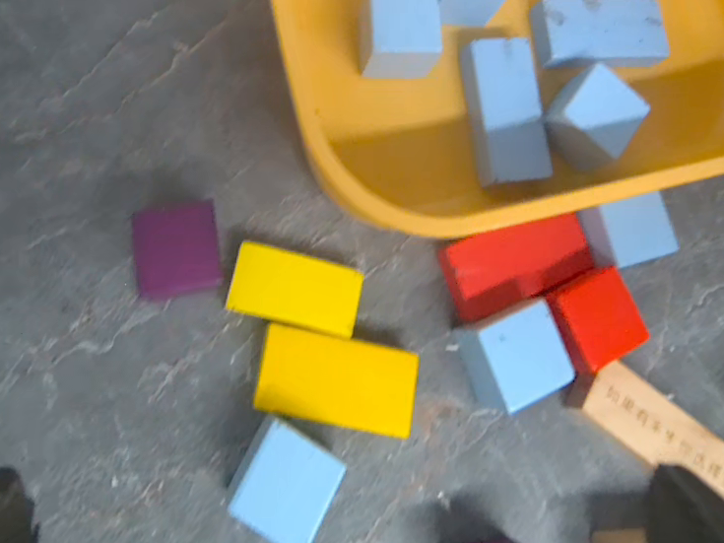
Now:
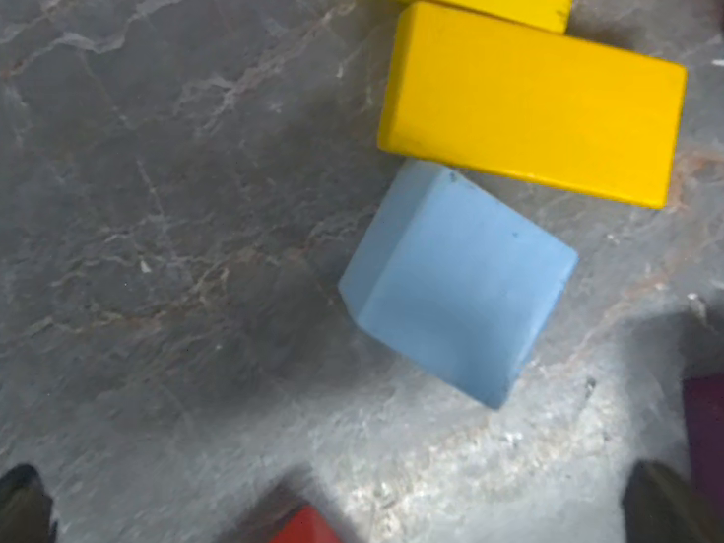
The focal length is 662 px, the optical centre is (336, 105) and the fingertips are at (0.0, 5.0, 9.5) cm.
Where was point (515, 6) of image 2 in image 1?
[324, 322]
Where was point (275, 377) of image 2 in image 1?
out of view
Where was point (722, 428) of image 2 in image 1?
out of view
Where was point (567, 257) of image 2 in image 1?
[338, 471]
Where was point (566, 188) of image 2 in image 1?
[358, 428]
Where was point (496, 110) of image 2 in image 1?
[313, 384]
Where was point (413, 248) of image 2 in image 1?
[258, 468]
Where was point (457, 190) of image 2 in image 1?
[281, 432]
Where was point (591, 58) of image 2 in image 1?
[364, 352]
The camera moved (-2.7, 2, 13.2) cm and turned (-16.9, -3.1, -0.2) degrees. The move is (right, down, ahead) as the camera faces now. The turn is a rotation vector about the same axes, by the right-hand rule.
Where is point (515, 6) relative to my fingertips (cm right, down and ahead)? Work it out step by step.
In image 1: (324, 322)
Lens distortion: small
Corrected for the turn = (324, 322) rotated by (16.9, 3.1, 0.2) degrees = (359, 119)
Parallax in x = 359 - 515 = -156 px
Pixels from centre = 359 - 336 = 23 px
Depth = (focal length * move right - pixels from centre * move ahead) / parallax = (662 * (-2.7) - 23 * 13.2) / (-156) = (-1787.4 - 303.6) / (-156) = -2091 / (-156) = 13.4 cm
Right of the camera = (x - centre x) * depth / focal length = (515 - 336) * 13.4 / 662 = 3.6 cm
Down from the camera = (y - centre y) * depth / focal length = (6 - 105) * 13.4 / 662 = -2.0 cm
Offset = (right, down, depth) - fingertips = (3.6, -2.0, 13.4) - (0.0, 5.0, 9.5) = (3.6, -7.0, 3.9) cm
Between the fingers? no
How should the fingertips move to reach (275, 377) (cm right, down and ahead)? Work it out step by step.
In image 1: out of view, so can't triangulate
Estimated depth ≈ 13.9 cm
Right of the camera ≈ -1.3 cm
Down from the camera ≈ 5.4 cm
Offset = (right, down, depth) - fingertips = (-1.3, 5.4, 13.9) - (0.0, 5.0, 9.5) = (-1.3, 0.4, 4.4) cm
Between the fingers? no
